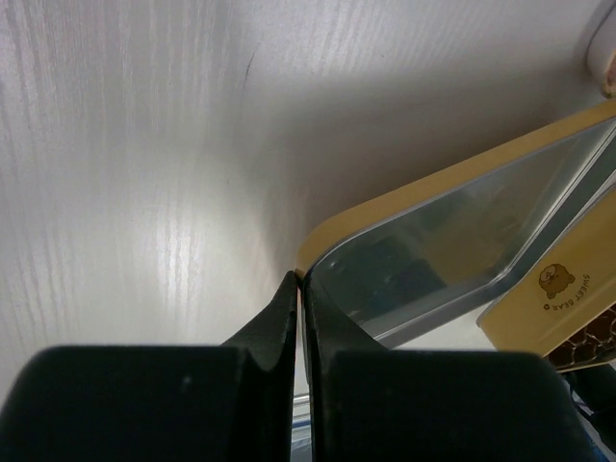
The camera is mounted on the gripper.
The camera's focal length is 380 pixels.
how about point 589,335, is it farther than 26 centimetres from the camera
Answer yes or no.

yes

checking depth order, point 583,108 or point 303,73 nearer the camera?

point 303,73

Do you think point 195,87 or point 213,166 is closer to the camera?

point 195,87

How far away does point 570,355 sit from the point where this was shot? Answer in centimetres.

34.6

Estimate the real-world distance between point 195,87 and point 570,355. Answer in centimetres.

39.1

